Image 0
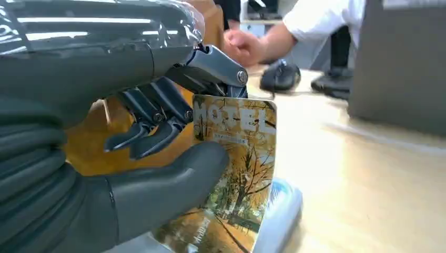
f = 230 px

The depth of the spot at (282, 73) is 39.9 cm.
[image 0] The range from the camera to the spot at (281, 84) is 39.8 cm.
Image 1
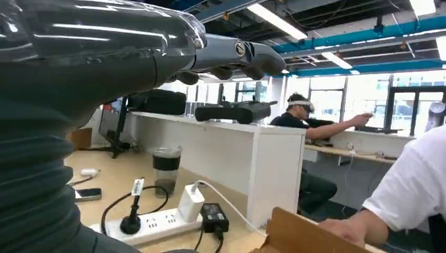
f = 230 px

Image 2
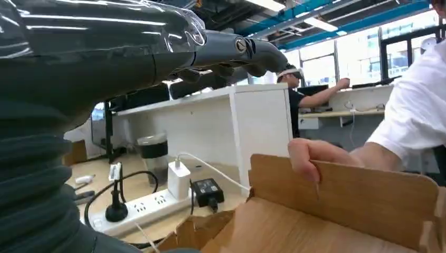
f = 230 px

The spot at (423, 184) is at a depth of 16.1 cm.
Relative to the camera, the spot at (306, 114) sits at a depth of 213.2 cm.
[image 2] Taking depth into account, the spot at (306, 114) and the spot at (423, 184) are 207.0 cm apart.
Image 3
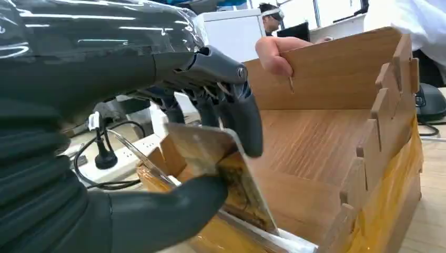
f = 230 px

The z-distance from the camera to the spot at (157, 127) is 44.2 cm.
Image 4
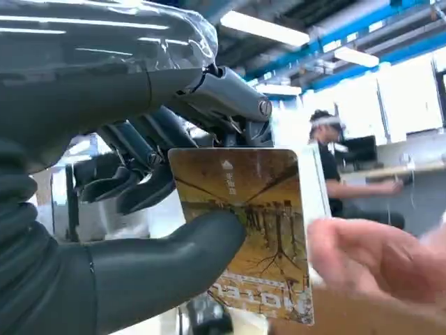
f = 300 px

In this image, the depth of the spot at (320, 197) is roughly 45.9 cm.
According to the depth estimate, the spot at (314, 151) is 46.2 cm from the camera.
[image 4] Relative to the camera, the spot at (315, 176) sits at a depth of 45.9 cm.
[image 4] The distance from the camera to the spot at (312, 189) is 45.3 cm.
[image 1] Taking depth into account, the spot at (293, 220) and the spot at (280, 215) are 1.9 cm apart.
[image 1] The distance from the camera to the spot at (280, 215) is 31.3 cm.
